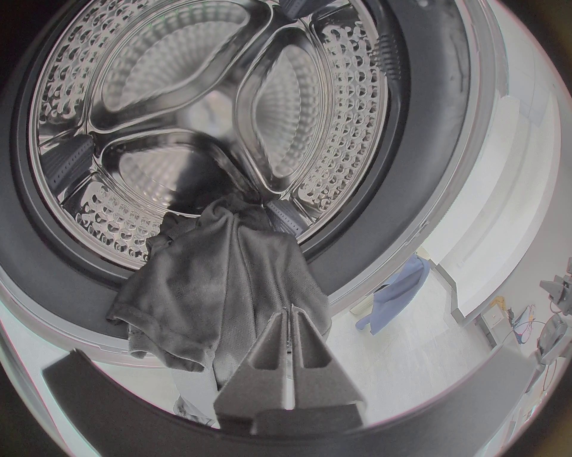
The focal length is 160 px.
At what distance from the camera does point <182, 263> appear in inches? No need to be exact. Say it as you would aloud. Six inches
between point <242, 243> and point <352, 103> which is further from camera Point <352, 103>
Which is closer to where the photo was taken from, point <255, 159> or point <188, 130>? Point <188, 130>
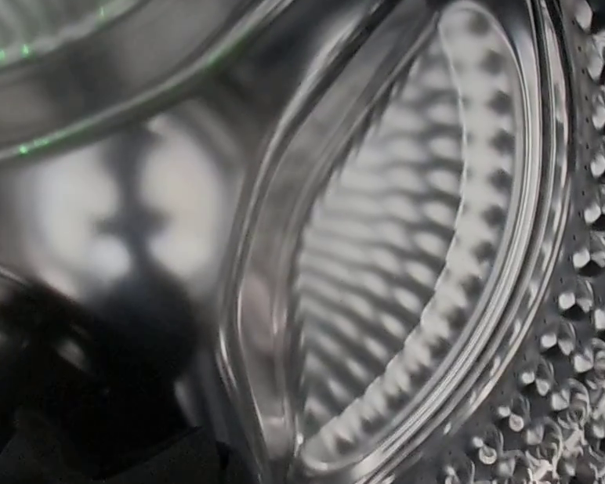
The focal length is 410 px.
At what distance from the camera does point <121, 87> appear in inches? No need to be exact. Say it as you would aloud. Five inches
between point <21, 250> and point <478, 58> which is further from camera Point <478, 58>
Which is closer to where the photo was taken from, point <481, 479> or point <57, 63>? Point <57, 63>
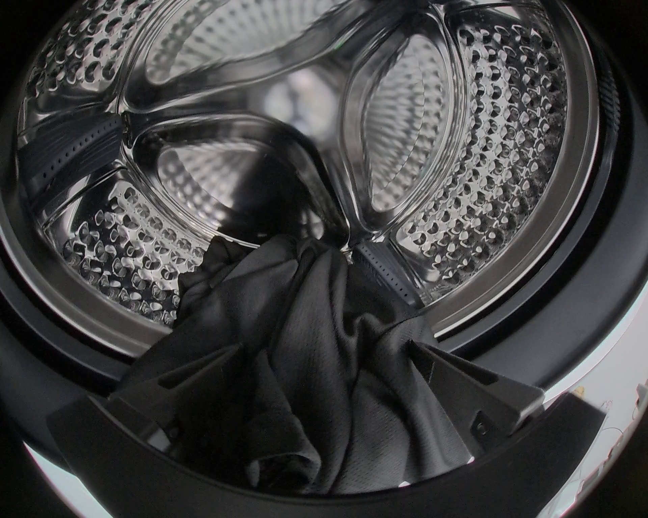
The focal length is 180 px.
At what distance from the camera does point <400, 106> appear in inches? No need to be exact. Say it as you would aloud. Seven inches
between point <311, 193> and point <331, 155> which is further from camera Point <311, 193>
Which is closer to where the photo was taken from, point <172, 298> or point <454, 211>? Point <172, 298>
